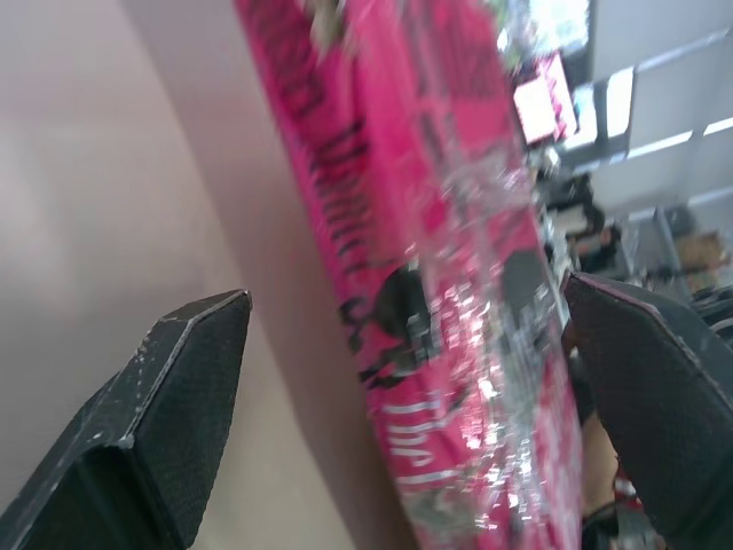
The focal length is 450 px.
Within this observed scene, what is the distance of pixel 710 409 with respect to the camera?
62 mm

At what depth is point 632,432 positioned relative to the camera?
0.076 metres

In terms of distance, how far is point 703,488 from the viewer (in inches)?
2.39

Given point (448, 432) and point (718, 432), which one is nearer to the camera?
point (718, 432)

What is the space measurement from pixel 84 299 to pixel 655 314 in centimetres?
10.7

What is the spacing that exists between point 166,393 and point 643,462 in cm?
7.6

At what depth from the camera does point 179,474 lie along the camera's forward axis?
0.067m

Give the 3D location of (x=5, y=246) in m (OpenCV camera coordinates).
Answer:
(-0.068, -0.006, 0.083)

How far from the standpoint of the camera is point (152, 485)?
0.200 feet

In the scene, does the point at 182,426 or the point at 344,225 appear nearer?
the point at 182,426

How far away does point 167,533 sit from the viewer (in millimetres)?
66

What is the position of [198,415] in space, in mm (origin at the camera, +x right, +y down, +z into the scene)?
(-27, 23, 73)

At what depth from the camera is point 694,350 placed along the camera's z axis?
0.215 feet

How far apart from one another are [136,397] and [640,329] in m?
0.078

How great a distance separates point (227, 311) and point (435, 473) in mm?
64

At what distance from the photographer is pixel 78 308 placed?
0.091m

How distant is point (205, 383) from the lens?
7.6 centimetres

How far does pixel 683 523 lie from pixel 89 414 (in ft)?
0.281

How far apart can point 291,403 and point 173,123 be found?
87mm

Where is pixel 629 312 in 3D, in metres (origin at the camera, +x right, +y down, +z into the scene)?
(0.045, 0.006, 0.077)

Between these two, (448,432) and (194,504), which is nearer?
(194,504)
